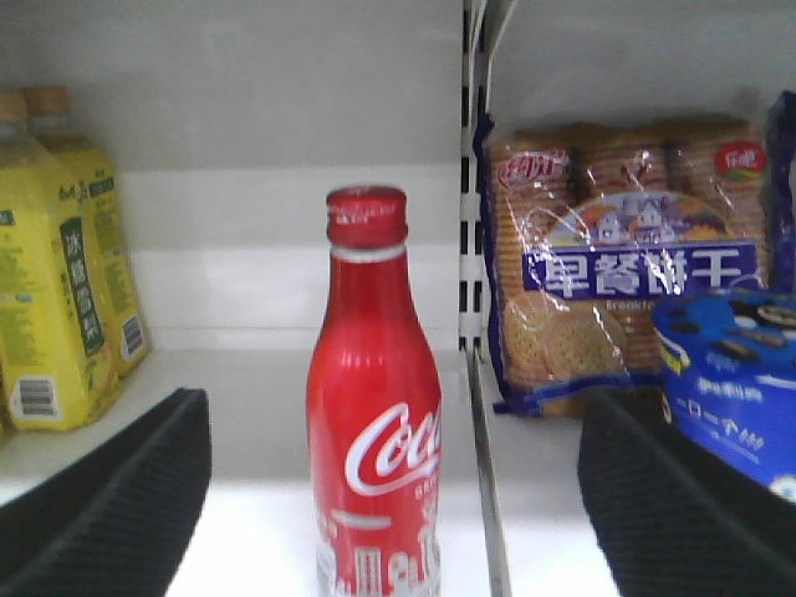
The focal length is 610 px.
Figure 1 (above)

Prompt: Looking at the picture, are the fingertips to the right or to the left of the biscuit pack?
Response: Left.

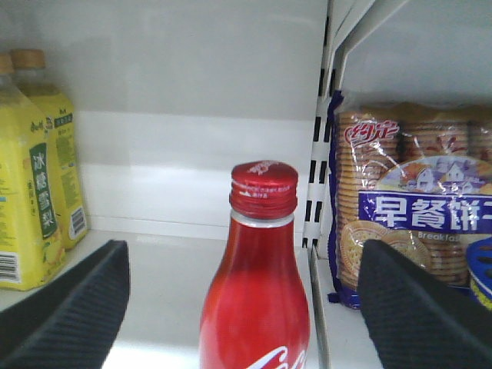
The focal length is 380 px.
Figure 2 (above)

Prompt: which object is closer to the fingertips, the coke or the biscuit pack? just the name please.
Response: The coke.

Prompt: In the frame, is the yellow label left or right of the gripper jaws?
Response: Left.

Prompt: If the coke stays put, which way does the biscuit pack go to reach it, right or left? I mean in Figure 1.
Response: Left.

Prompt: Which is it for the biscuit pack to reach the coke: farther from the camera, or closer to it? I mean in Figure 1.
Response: Closer.

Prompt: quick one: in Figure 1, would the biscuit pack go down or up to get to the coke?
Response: Down.

